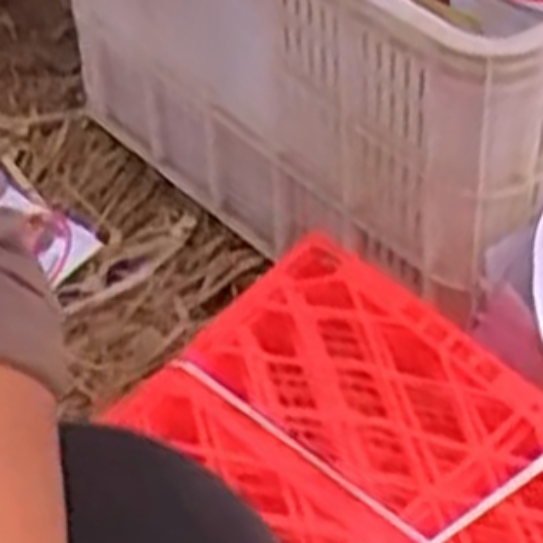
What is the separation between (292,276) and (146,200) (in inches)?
11.68

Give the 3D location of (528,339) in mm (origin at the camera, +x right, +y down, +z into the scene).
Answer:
(159, 42, 850)

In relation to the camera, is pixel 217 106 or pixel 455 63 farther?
pixel 217 106

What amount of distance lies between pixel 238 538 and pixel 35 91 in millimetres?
1102

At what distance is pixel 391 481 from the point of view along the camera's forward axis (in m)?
0.76

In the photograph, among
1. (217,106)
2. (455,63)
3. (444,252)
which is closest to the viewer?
(455,63)

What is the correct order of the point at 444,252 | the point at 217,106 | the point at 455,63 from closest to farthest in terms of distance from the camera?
1. the point at 455,63
2. the point at 444,252
3. the point at 217,106

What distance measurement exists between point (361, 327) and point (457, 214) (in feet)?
0.30

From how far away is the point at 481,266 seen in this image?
2.837 feet

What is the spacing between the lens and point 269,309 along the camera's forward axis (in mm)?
854

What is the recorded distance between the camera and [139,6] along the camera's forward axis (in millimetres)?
1028

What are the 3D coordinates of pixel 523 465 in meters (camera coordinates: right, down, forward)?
(0.141, 0.109, 0.764)

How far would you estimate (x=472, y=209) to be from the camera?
2.750 ft

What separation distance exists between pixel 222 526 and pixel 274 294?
16.82 inches

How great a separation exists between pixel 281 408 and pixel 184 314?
243 millimetres

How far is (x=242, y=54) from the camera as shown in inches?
37.40

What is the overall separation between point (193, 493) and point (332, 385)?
39.5cm

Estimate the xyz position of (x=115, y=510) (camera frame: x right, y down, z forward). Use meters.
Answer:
(-0.050, 0.077, 0.448)

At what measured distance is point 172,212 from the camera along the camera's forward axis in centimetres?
108.4

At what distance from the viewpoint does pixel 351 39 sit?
842 mm

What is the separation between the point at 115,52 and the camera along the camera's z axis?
109.2cm
